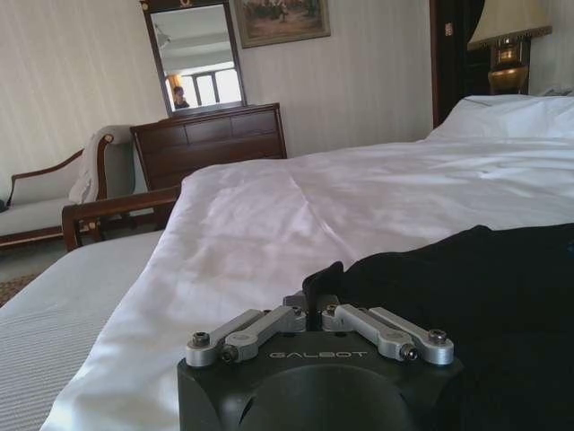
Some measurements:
> how much deeper in the frame is pixel (186,201) than pixel (334,358)
Answer in centimetres. Digits only.
84.8
> Tell which is farther away: pixel (442,43) or pixel (142,341).
pixel (442,43)
> Pixel (552,341) or pixel (128,68), farther from camera?
pixel (128,68)
> Find the distance between pixel (25,75) and the camera. Answer in centimetres. Digits only.
288.1
> Give the 3D distance separating pixel (334,358) and pixel (552,341). Answer in centimetres. Digits only.
20.8
